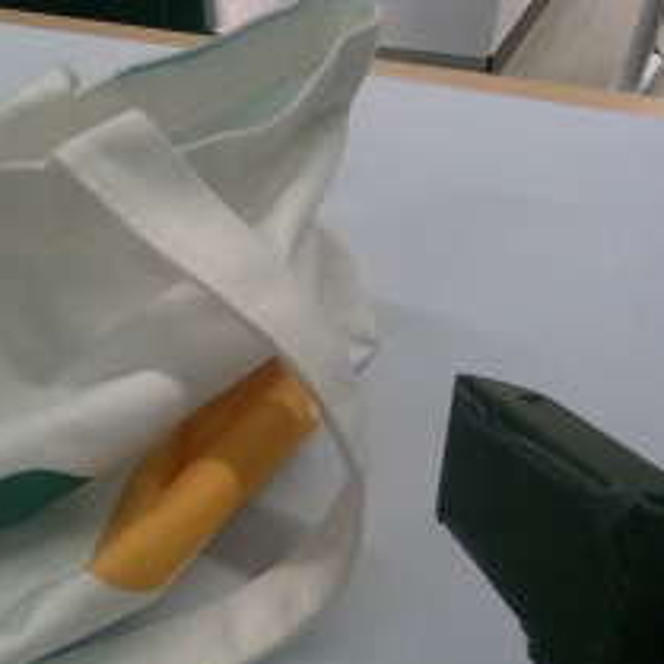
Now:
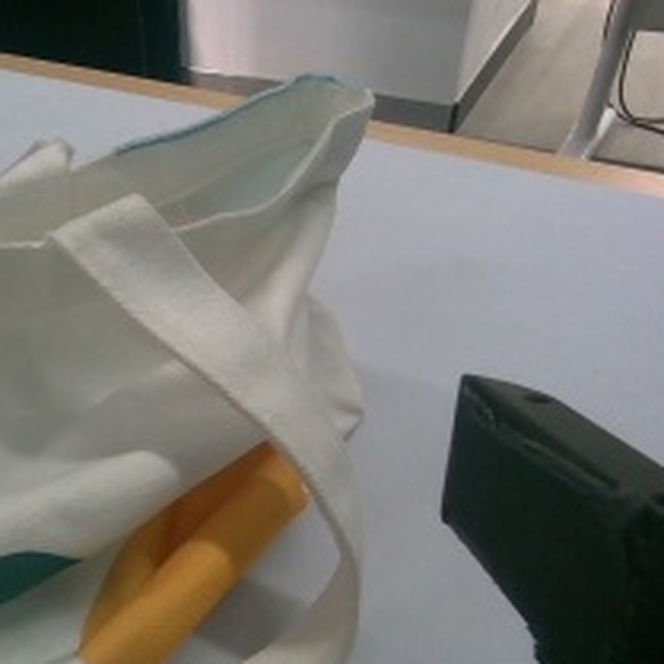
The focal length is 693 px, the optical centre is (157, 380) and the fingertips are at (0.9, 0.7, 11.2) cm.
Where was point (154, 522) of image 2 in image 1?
[164, 439]
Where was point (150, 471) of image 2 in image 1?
[158, 390]
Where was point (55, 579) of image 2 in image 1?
[66, 499]
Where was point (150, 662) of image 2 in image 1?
[159, 577]
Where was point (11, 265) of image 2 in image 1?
[14, 186]
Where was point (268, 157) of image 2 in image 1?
[277, 82]
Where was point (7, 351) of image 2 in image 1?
[16, 277]
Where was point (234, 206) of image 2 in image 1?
[239, 125]
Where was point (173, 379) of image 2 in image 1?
[181, 300]
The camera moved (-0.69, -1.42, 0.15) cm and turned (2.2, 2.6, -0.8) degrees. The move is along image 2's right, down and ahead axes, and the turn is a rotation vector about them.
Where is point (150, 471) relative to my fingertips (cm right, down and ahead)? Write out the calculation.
Same point in image 1: (158, 390)
Lens distortion: small
Corrected for the turn = (158, 390) rotated by (-2.2, -2.6, 0.8) degrees = (126, 416)
Disparity in y = 416 - 471 = -55 px
Pixels from centre = 416 - 380 = 36 px
Depth = (focal length × move down - pixels from centre × move ahead) / disparity = (693 × (-1.42) - 36 × 0.15) / (-55) = (-984.06 - 5.4) / (-55) = -989.46 / (-55) = 18.0 cm
Right of the camera = (x - centre x) × depth / focal length = (150 - 157) × 18.0 / 693 = -0.2 cm
Down from the camera = (y - centre y) × depth / focal length = (471 - 380) × 18.0 / 693 = 2.4 cm
Offset = (right, down, depth) - fingertips = (-0.2, 2.4, 18.0) - (0.9, 0.7, 11.2) = (-1.1, 1.7, 6.8) cm
Between the fingers? no
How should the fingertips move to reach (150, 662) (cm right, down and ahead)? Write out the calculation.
Same point in image 1: (159, 577)
Lens distortion: small
Corrected for the turn = (159, 577) rotated by (-2.2, -2.6, 0.8) degrees = (124, 606)
Disparity in y = 606 - 662 = -56 px
Pixels from centre = 606 - 380 = 226 px
Depth = (focal length × move down - pixels from centre × move ahead) / disparity = (693 × (-1.42) - 226 × 0.15) / (-56) = (-984.06 - 33.9) / (-56) = -1017.96 / (-56) = 18.2 cm
Right of the camera = (x - centre x) × depth / focal length = (150 - 157) × 18.2 / 693 = -0.2 cm
Down from the camera = (y - centre y) × depth / focal length = (662 - 380) × 18.2 / 693 = 7.4 cm
Offset = (right, down, depth) - fingertips = (-0.2, 7.4, 18.2) - (0.9, 0.7, 11.2) = (-1.1, 6.7, 7.0) cm
Between the fingers? no
